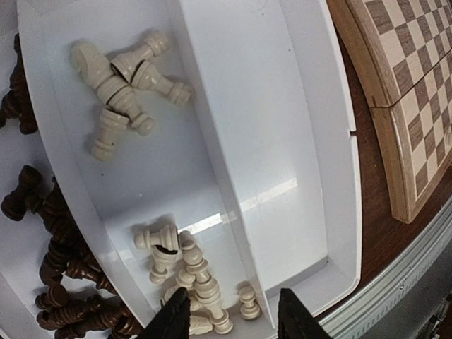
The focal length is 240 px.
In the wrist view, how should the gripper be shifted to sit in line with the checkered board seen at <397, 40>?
Right 0.147m / up 0.135m
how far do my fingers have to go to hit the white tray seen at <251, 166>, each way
Right 0.011m / up 0.029m / forward 0.081m
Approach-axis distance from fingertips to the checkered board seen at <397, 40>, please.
~0.131m
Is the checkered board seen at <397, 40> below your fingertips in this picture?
No
